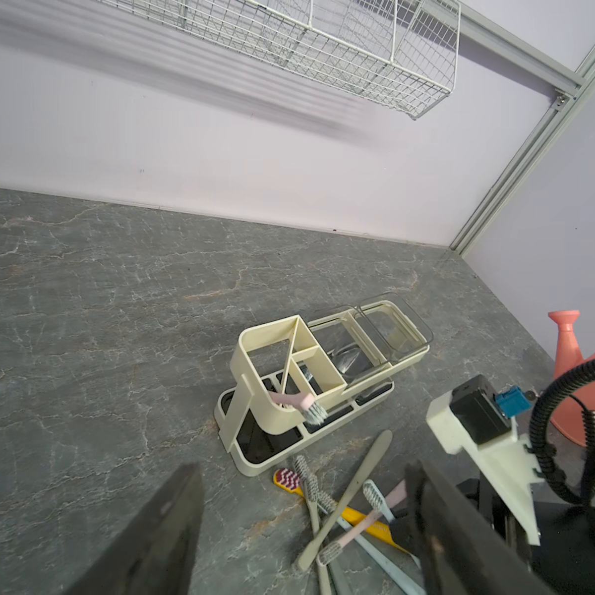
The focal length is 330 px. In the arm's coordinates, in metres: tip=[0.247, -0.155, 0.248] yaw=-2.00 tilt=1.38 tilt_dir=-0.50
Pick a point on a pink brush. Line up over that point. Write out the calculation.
Pink brush: at (329, 552)
Going straight down, the gripper lands: below the image
Offset right in the image ≈ 0.115 m
Offset up in the image ≈ 0.055 m
Image right, in the arm's axes = (cos(yaw), sin(yaw)) = (cos(-2.00), sin(-2.00)) = (-0.416, -0.909)
Image up, in the arm's axes = (-sin(yaw), cos(yaw)) = (0.909, -0.416)
Move = offset right * image right + offset up * image up = 0.115 * (-0.416, -0.909) + 0.055 * (0.909, -0.416) = (0.002, -0.127) m
Goal = tip + move = (0.247, -0.155) + (0.002, -0.127) = (0.249, -0.282) m
Length of the move = sqrt(0.002^2 + (-0.127)^2) = 0.127 m
Lined up before the move (within 0.02 m)? 0.127 >= 0.02, so no
